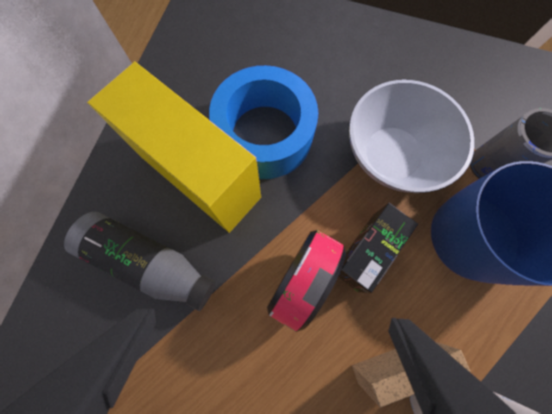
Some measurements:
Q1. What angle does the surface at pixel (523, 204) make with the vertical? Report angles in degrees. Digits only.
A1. 5

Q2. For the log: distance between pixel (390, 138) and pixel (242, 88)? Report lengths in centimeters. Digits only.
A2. 17.4

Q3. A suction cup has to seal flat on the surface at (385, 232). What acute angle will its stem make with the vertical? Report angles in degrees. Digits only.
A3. 0

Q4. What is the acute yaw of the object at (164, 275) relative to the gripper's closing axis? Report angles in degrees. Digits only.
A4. 24

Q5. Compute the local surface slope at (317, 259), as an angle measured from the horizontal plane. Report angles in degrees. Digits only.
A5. 20

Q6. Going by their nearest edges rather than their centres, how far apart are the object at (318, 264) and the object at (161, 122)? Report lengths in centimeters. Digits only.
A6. 6.6

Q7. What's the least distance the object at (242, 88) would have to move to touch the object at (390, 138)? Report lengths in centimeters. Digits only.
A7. 3.3

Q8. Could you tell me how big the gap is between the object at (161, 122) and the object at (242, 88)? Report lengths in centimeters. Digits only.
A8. 0.6

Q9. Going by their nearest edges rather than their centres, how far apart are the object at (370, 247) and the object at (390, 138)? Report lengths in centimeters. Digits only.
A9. 1.5

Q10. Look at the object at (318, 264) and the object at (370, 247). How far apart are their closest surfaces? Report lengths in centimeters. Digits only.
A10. 0.5

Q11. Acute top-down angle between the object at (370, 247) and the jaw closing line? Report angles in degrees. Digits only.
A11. 54

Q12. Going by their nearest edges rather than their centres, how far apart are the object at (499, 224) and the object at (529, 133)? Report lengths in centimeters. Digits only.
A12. 1.5

